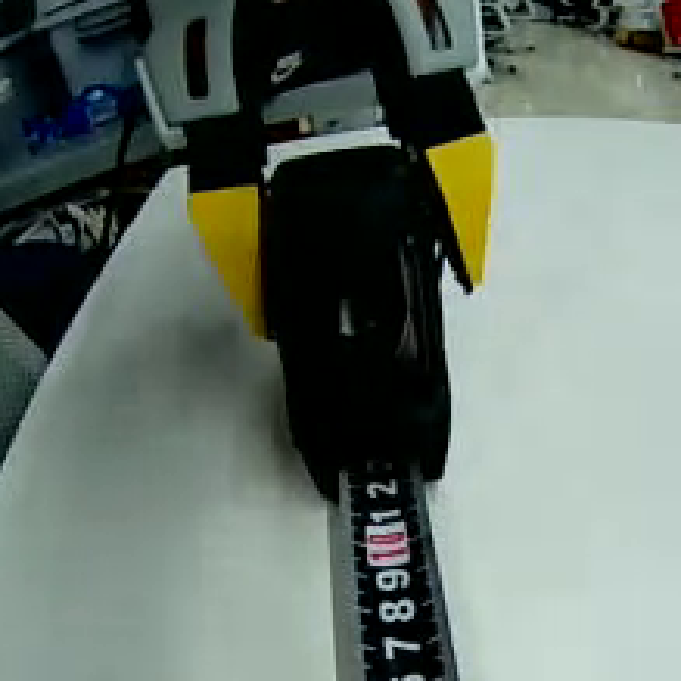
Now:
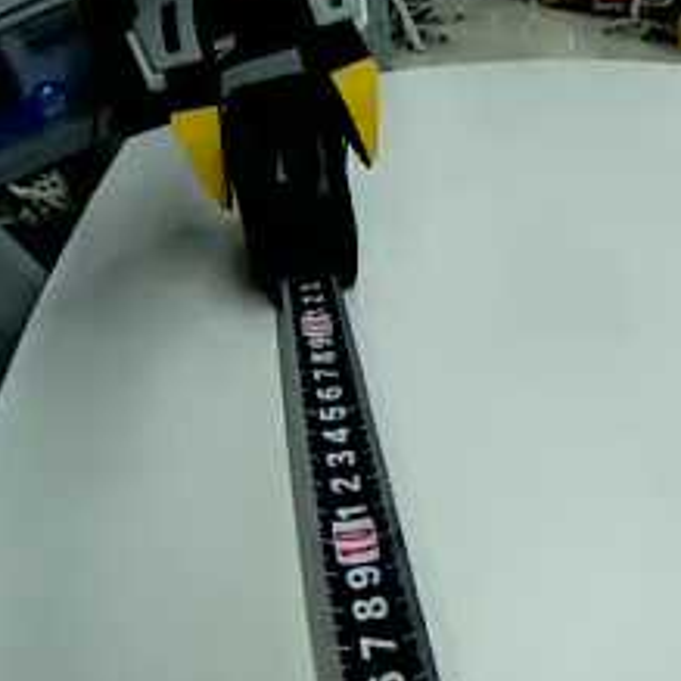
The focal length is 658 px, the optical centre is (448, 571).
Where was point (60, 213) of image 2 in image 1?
[96, 245]
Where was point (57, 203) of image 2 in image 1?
[96, 233]
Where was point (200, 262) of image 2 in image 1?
[236, 380]
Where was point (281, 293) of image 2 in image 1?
[345, 475]
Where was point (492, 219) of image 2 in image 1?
[626, 362]
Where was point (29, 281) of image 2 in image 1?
[26, 363]
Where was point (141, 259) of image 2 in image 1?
[161, 358]
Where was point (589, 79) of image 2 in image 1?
out of view
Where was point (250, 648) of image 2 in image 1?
out of view
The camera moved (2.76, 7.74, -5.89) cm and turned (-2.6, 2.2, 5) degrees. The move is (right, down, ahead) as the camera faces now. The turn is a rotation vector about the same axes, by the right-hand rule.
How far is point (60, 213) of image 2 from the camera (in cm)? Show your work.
Match in image 1: (96, 245)
Lens distortion: too large to triangulate
Estimated depth ≈ 73.2 cm
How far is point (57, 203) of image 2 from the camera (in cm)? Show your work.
Match in image 1: (96, 233)
Lens distortion: too large to triangulate
Estimated depth ≈ 77.0 cm
